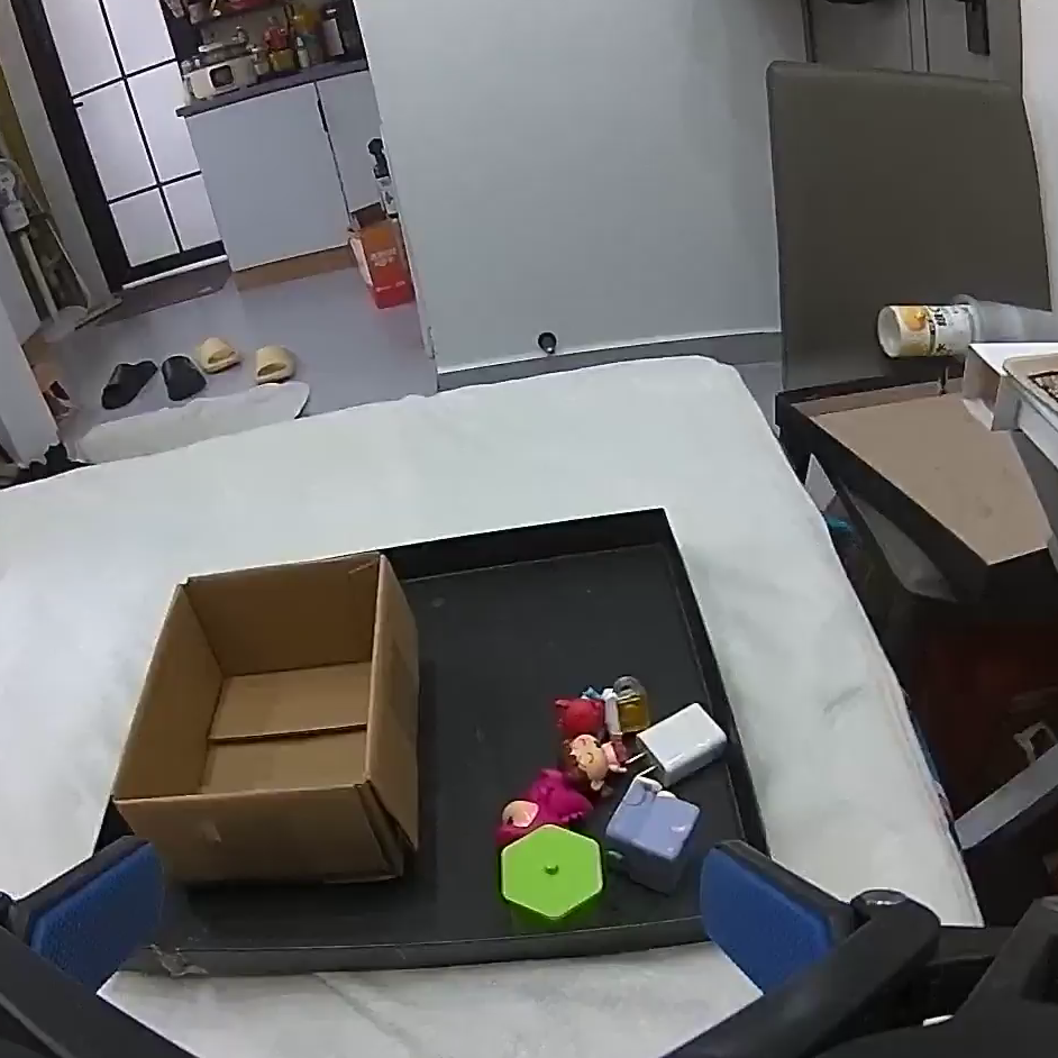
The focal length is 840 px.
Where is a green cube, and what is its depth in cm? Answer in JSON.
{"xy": [553, 864], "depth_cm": 42.4}
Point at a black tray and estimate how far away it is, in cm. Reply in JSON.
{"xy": [528, 616], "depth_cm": 62.8}
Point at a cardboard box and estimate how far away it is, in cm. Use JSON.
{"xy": [272, 747], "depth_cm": 57.1}
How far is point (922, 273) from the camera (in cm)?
81.9
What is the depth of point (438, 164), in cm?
161.7
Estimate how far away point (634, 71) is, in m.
1.40
